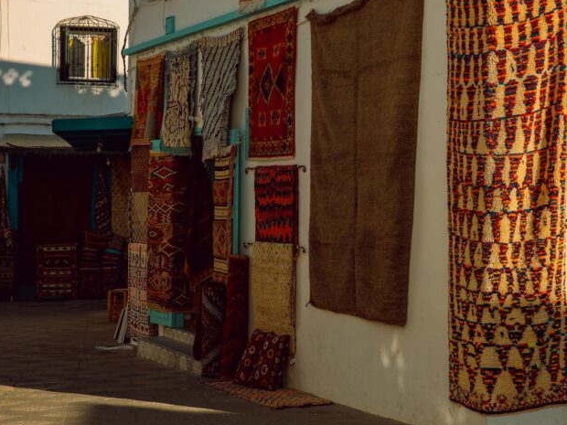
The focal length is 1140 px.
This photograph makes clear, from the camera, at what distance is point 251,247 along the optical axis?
983cm

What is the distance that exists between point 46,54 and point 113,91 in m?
1.23

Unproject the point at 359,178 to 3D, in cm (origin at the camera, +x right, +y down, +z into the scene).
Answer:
(54, -24, 814)

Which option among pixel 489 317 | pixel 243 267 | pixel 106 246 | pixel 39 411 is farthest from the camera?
pixel 106 246

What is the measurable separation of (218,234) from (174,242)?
3.22ft

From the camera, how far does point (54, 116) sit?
718 inches

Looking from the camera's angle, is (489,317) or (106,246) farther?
(106,246)

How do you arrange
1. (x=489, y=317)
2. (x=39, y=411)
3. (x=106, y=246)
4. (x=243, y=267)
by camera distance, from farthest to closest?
1. (x=106, y=246)
2. (x=243, y=267)
3. (x=39, y=411)
4. (x=489, y=317)

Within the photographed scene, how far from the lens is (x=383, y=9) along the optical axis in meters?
7.92

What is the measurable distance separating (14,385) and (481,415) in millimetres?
4277

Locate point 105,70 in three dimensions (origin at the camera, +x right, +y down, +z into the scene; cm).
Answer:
(-290, -231, 1855)

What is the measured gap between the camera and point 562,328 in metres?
6.88

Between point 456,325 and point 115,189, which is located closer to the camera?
point 456,325

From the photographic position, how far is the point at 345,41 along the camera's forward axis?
838cm

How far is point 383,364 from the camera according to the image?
26.2 feet

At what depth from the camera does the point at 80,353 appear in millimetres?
11477

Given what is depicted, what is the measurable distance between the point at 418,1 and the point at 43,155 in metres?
11.2

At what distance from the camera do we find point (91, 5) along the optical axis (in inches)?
717

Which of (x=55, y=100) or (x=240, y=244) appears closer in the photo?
(x=240, y=244)

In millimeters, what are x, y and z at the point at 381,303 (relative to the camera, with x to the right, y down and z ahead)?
(677, 630, 7868)

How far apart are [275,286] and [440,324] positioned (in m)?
2.24

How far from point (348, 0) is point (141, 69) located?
161 inches

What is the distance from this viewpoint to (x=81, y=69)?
18.4 m
